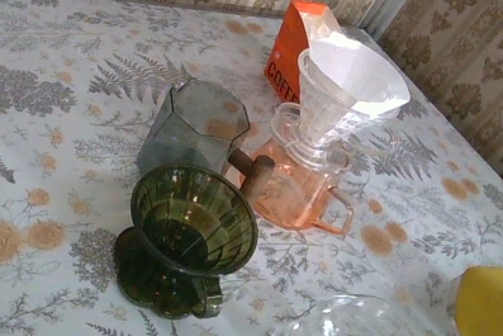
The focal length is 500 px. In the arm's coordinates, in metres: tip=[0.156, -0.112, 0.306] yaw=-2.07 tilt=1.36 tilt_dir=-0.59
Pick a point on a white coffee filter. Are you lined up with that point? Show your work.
White coffee filter: pixel (355, 79)
Going straight down, the gripper lands: below the image
Error right in the image ≈ 0.201 m
Error up in the image ≈ 0.337 m
Image right, in the arm's axes = (cos(yaw), sin(yaw)) = (cos(-2.07), sin(-2.07)) = (-0.479, -0.878)
Image up, in the arm's axes = (-sin(yaw), cos(yaw)) = (0.878, -0.479)
Move = error right * image right + error up * image up = 0.201 * (-0.479, -0.878) + 0.337 * (0.878, -0.479) = (0.200, -0.338) m
Goal = tip + move = (0.156, -0.112) + (0.200, -0.338) = (0.356, -0.450) m
Distance to move = sqrt(0.200^2 + (-0.338)^2) = 0.393 m
Lined up (within 0.02 m)? 0.393 >= 0.02, so no
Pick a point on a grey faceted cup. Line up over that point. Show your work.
Grey faceted cup: pixel (197, 126)
Going straight down, the gripper lands: below the image
Error right in the image ≈ 0.066 m
Error up in the image ≈ 0.288 m
Image right, in the arm's axes = (cos(yaw), sin(yaw)) = (cos(-2.07), sin(-2.07)) = (-0.479, -0.878)
Image up, in the arm's axes = (-sin(yaw), cos(yaw)) = (0.878, -0.479)
Move = error right * image right + error up * image up = 0.066 * (-0.479, -0.878) + 0.288 * (0.878, -0.479) = (0.221, -0.196) m
Goal = tip + move = (0.156, -0.112) + (0.221, -0.196) = (0.377, -0.308) m
Distance to move = sqrt(0.221^2 + (-0.196)^2) = 0.295 m
Lined up already (within 0.02 m)? 0.295 >= 0.02, so no
